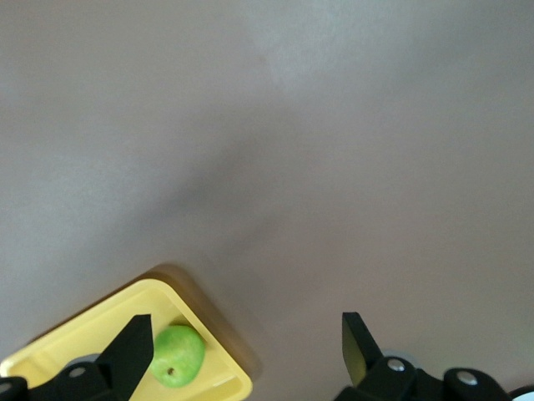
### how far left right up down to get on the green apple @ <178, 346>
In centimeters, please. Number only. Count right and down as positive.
(-11.3, 17.4)

